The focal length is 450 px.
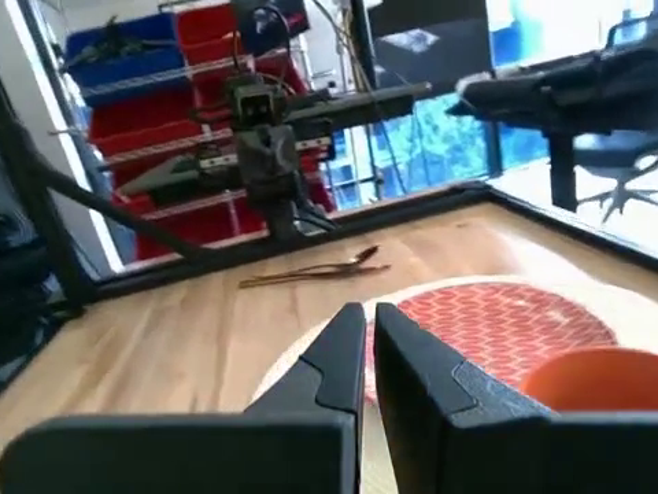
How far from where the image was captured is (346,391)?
0.064m

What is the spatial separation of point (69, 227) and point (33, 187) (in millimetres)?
82

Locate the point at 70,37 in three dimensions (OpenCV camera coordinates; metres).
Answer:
(-1.337, -1.082, 2.295)

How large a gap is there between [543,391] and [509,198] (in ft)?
1.931

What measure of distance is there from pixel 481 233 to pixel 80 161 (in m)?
2.756

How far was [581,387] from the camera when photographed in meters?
0.205

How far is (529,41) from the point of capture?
3.429 metres

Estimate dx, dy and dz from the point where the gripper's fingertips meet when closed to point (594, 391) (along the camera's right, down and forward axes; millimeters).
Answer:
(112, 48, 95)

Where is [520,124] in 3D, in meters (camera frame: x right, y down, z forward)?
(0.554, -0.355, 1.280)

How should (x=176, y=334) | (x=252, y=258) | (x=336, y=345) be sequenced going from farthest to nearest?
1. (x=252, y=258)
2. (x=176, y=334)
3. (x=336, y=345)

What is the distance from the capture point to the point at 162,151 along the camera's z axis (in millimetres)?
2410

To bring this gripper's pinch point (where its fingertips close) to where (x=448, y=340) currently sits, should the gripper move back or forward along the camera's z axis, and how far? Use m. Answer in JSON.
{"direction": "forward", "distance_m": 0.283}

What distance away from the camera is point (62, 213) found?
0.720 metres

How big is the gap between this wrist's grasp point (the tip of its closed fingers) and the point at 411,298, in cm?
35.2

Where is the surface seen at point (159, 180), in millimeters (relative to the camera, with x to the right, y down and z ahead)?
(-426, -167, 1122)

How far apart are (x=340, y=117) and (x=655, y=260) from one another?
0.787 m

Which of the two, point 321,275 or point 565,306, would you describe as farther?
point 321,275

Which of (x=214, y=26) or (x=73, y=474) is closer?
(x=73, y=474)

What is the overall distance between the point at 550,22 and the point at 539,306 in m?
3.818

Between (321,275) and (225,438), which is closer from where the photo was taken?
(225,438)

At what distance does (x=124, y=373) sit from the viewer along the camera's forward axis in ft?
1.589

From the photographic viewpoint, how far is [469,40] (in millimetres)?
3256

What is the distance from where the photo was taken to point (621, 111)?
105.2 centimetres

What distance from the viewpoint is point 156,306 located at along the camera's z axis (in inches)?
25.36

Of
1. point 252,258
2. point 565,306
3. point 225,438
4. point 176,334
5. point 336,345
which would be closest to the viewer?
point 225,438

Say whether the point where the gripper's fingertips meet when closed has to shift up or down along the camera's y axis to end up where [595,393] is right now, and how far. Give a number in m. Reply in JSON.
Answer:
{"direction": "down", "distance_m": 0.049}

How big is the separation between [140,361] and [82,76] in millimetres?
2348
